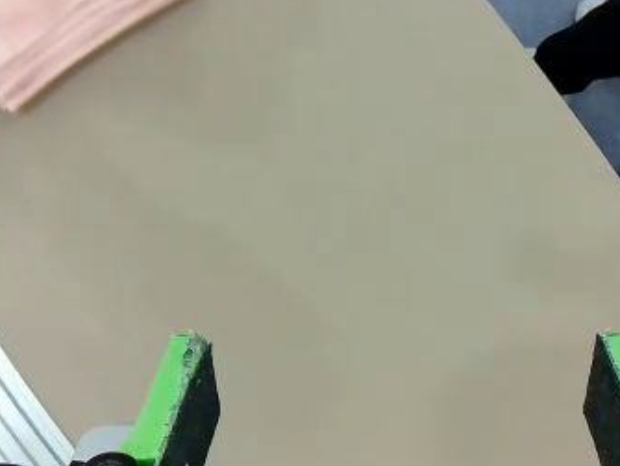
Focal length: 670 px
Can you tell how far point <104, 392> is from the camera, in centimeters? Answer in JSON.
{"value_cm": 61.0}
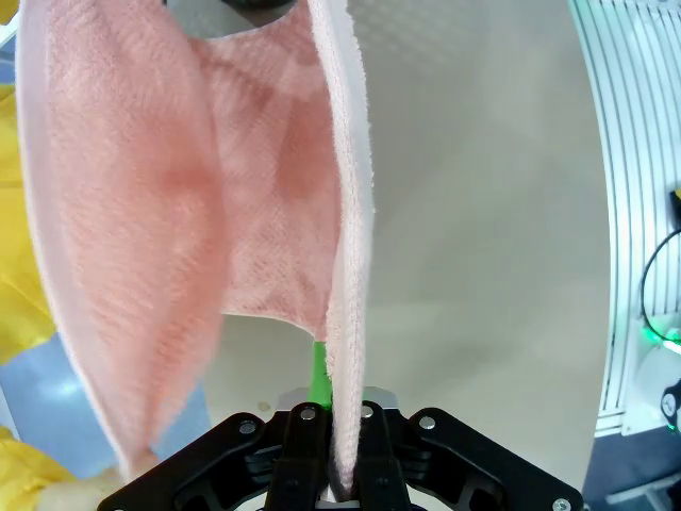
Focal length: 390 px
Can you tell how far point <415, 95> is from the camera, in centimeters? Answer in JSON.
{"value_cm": 44.0}
